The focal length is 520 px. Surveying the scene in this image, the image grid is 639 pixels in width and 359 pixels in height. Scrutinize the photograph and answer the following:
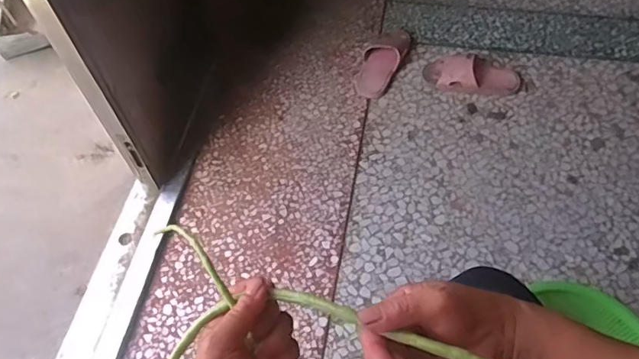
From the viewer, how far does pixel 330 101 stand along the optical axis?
1.158 m

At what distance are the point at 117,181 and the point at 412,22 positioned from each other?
2.578 feet

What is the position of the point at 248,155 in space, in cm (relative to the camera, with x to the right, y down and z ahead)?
(-15.0, -5.1, 109.2)

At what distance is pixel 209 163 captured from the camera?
3.558ft

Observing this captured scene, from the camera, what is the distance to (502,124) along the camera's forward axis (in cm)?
109.2

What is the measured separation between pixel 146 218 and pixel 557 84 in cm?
93.0

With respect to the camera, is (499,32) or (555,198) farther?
(499,32)

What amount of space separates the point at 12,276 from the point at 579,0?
4.612 ft

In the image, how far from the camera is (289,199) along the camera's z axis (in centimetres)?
102.8

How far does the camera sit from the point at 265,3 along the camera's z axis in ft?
3.986

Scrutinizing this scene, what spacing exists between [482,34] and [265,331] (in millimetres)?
1053

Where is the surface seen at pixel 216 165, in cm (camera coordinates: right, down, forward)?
(-21.5, -3.0, 108.3)

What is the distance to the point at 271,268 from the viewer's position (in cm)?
95.4

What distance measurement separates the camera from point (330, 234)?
982 millimetres

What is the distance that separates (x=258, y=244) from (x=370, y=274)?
21.9 centimetres

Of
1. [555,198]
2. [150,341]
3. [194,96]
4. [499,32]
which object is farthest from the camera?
[499,32]

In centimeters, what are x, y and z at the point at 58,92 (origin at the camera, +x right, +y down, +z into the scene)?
(-63.6, -21.1, 126.5)

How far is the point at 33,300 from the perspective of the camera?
95.4 cm

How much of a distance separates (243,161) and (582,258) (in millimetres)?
677

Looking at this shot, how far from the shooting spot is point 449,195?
101.2cm

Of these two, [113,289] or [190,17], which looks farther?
[190,17]

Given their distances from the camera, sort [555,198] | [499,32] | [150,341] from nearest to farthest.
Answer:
[150,341]
[555,198]
[499,32]

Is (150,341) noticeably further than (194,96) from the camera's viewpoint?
No
